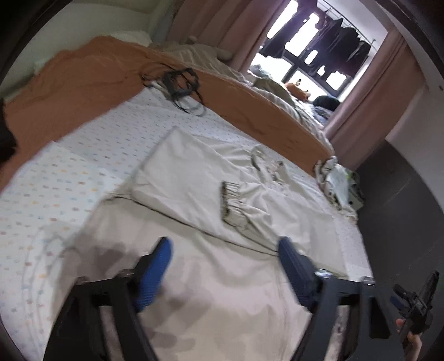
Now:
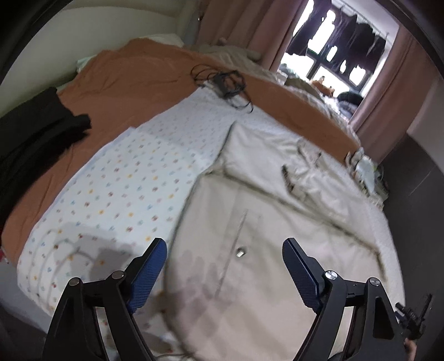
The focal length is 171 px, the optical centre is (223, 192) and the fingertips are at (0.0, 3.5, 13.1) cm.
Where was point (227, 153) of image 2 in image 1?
[141, 171]
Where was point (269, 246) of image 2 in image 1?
[172, 299]
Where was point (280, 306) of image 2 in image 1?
out of view
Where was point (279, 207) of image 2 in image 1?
[201, 242]
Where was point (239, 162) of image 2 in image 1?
[155, 182]
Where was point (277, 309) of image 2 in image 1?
out of view
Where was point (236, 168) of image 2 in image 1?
[144, 192]
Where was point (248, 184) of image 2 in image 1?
[160, 212]
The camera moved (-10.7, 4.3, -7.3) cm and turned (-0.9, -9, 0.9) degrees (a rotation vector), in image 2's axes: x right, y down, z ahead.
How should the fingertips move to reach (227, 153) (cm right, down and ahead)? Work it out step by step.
Match in image 1: (141, 171)
Lens distortion: too large to triangulate
Depth by eye ≈ 36.5 cm
Right of the camera ≈ 0.7 cm
Down from the camera ≈ -8.3 cm
From the fingertips = (right, down, depth) − fingertips = (0.7, -8.3, 36.5) − (0.0, 3.5, 13.1) = (0.7, -11.8, 23.4) cm
Would closing now pinch that exact spot? no
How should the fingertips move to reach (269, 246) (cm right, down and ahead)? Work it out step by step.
Match in image 1: (172, 299)
Lens distortion: too large to triangulate
Depth by eye ≈ 24.8 cm
Right of the camera ≈ 7.1 cm
Down from the camera ≈ 8.5 cm
From the fingertips = (right, down, depth) − fingertips = (7.1, 8.5, 24.8) − (0.0, 3.5, 13.1) = (7.1, 5.0, 11.7) cm
Would closing now pinch that exact spot? no
